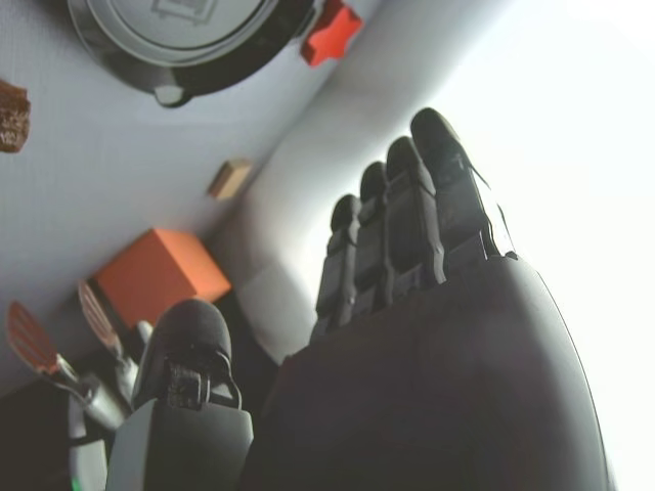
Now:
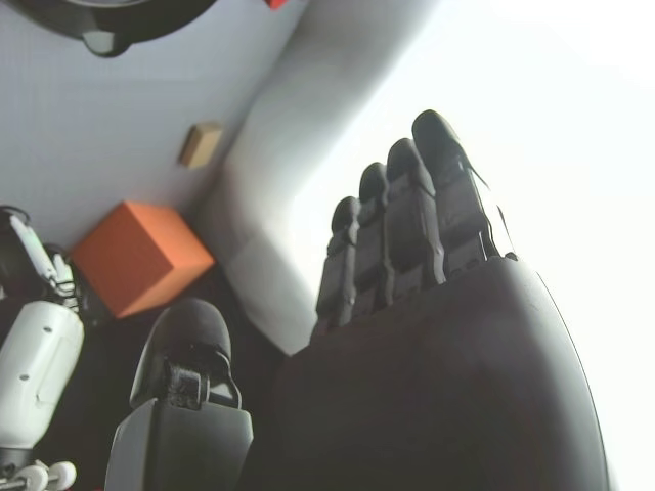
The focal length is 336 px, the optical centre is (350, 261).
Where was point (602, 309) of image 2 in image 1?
[601, 346]
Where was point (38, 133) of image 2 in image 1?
[95, 168]
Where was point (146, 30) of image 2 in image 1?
[207, 85]
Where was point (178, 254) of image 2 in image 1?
[198, 276]
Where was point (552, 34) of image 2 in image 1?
[557, 98]
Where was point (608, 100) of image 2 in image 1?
[607, 158]
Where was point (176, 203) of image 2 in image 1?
[199, 231]
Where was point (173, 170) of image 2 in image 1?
[202, 201]
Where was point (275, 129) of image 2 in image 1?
[299, 166]
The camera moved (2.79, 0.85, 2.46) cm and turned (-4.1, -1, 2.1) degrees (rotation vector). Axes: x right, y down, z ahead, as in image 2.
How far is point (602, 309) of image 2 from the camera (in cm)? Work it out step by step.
Match in image 1: (601, 346)
Lens distortion: small
Corrected for the turn = (601, 346) rotated by (4.1, 1, -2.1) degrees = (609, 313)
Parallax in x = 609 − 602 = 7 px, too small to triangulate
Depth ≈ 40.7 cm
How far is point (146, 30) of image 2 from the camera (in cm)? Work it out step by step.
Match in image 1: (207, 85)
Lens distortion: small
Corrected for the turn = (207, 85) rotated by (4.1, 1, -2.1) degrees = (201, 60)
Parallax in x = 201 − 146 = 55 px
Pixels from centre = 201 − 350 = -149 px
Depth = (focal length × move right − pixels from centre × move ahead) / parallax = (336 × 2.79 − (-149) × 2.46) / 55 = (937.44 − (-366.54)) / 55 = 1303.98 / 55 = 23.7 cm
